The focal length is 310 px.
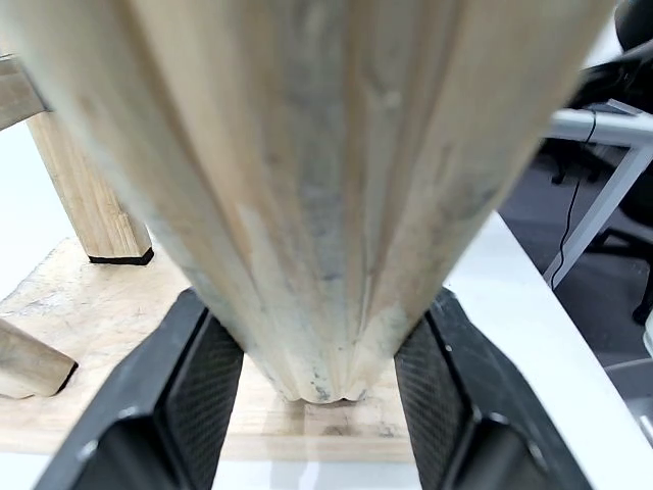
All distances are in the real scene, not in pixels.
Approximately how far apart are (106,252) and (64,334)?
61mm

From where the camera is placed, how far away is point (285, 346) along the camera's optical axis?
7.2 cm

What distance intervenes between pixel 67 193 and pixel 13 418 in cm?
11.8

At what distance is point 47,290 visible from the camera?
0.671 feet

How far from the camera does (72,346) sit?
0.173 metres

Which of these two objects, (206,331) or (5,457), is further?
(5,457)

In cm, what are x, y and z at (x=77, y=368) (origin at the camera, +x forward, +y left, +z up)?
(16.3, 13.2, -5.7)

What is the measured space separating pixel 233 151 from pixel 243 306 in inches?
1.30

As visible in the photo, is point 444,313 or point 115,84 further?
point 444,313

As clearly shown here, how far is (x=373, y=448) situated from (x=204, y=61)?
0.509ft

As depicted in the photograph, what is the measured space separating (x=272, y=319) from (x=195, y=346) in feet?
0.051

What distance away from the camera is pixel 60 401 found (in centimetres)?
14.9

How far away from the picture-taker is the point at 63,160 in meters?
0.167

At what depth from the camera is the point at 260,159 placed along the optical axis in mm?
39

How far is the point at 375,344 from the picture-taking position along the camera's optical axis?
0.238 feet

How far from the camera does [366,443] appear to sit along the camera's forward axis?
14.1cm

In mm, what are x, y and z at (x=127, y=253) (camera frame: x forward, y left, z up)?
(217, 139, 5)

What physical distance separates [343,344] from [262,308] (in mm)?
21

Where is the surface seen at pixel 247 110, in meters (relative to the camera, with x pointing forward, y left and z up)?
(0.035, 0.009, 0.017)

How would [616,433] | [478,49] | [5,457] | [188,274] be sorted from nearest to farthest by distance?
[478,49] → [188,274] → [5,457] → [616,433]

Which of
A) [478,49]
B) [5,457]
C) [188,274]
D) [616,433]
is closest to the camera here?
[478,49]

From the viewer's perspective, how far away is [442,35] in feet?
0.102

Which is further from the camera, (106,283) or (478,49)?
(106,283)
